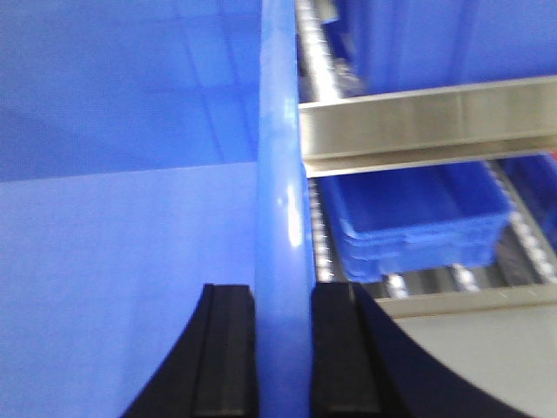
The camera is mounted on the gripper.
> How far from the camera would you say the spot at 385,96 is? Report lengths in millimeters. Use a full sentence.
The spot at 385,96 appears at a camera distance of 431 mm.
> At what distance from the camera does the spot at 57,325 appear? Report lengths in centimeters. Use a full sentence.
Looking through the camera, the spot at 57,325 is about 28.9 cm away.
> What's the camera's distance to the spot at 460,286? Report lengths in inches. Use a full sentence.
The camera sees the spot at 460,286 at a depth of 36.8 in.
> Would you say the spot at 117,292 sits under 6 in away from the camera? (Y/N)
N
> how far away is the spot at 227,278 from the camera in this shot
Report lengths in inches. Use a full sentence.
The camera is separated from the spot at 227,278 by 11.3 in.
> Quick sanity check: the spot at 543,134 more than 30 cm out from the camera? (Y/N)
Y
